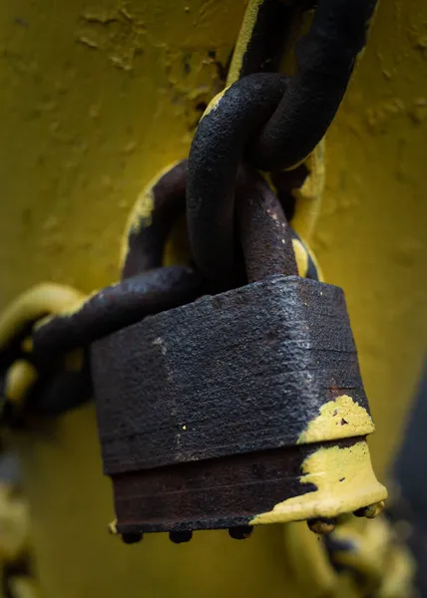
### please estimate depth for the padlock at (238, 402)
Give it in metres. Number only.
0.153

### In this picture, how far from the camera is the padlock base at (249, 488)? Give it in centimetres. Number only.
15.1

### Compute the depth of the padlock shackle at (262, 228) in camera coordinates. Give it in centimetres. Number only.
16.1

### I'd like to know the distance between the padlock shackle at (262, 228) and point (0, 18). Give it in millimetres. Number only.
70

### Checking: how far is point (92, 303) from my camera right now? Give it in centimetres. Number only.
18.0

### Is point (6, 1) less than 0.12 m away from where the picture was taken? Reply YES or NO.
NO

